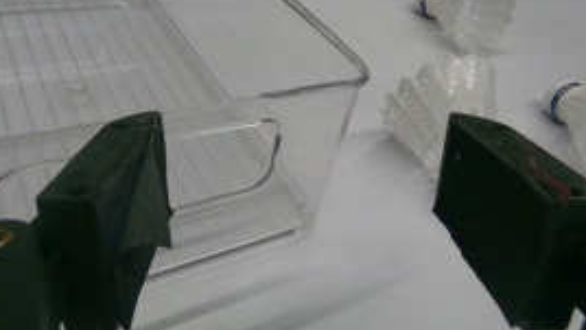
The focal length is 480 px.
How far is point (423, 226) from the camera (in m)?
0.225
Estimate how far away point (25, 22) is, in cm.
29.4
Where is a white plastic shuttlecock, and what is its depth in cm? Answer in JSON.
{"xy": [471, 5], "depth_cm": 37.0}
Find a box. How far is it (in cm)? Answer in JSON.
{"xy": [5, 40], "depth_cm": 27.7}
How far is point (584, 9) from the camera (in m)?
0.508
